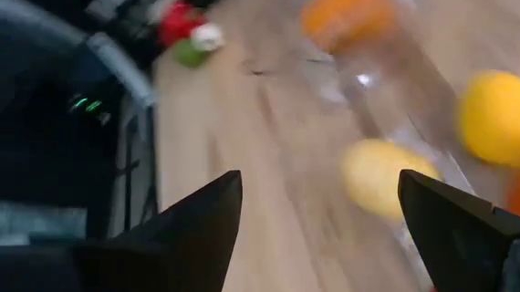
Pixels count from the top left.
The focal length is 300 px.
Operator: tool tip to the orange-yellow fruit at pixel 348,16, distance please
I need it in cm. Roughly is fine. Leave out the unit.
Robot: 21
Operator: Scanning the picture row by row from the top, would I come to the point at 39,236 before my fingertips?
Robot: no
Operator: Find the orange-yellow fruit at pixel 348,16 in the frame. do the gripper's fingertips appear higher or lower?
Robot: lower
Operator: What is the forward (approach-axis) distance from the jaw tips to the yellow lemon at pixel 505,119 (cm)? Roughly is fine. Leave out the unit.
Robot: 8
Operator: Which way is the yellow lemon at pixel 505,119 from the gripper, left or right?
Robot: right
